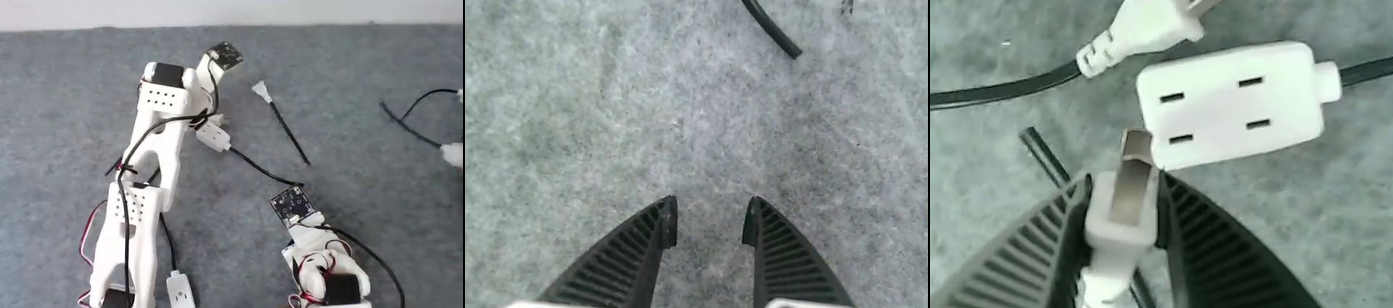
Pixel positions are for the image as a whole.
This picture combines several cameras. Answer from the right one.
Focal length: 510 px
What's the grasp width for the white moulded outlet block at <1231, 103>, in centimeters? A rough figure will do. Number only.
3

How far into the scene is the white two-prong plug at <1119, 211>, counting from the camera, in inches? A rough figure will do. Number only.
4

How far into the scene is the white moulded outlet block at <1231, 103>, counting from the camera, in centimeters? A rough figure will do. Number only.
15

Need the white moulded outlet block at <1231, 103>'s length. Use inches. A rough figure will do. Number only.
2

